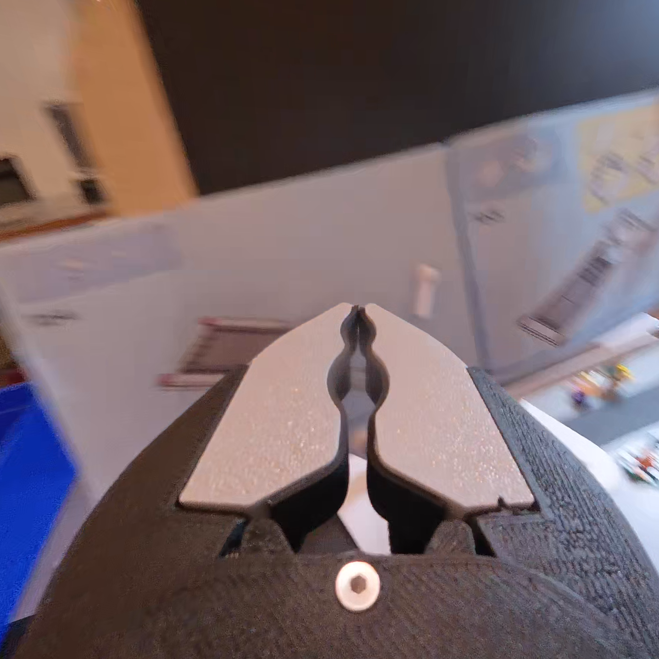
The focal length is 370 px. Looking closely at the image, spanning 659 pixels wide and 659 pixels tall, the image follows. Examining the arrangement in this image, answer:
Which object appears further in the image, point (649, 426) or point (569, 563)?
point (649, 426)

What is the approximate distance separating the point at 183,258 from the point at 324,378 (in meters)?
0.096

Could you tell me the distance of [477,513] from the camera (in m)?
0.061

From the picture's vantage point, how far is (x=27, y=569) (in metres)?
0.344

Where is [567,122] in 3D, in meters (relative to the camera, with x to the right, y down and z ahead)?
(0.120, -0.103, 0.174)

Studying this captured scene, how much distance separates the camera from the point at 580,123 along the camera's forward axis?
177mm

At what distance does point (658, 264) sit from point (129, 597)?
0.293 metres

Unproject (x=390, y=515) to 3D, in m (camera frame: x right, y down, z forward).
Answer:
(0.013, 0.037, 0.073)

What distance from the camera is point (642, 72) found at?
0.617 feet

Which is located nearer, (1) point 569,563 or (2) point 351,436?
(1) point 569,563

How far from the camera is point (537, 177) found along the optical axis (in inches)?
6.81

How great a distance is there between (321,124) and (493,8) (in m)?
0.099

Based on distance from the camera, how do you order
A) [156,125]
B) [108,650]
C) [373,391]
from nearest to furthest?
[108,650] < [373,391] < [156,125]

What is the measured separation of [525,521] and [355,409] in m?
0.126

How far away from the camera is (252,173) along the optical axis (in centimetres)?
16.3

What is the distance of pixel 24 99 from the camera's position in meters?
3.470

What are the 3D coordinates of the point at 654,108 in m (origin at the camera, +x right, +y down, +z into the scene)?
(0.185, -0.124, 0.193)

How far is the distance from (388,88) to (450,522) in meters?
0.175

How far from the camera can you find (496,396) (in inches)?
3.29

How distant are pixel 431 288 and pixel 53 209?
68.95 inches

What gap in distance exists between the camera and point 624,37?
0.182 m

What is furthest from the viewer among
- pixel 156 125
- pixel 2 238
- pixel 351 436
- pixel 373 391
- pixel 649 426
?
pixel 2 238

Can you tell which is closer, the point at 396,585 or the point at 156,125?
the point at 396,585
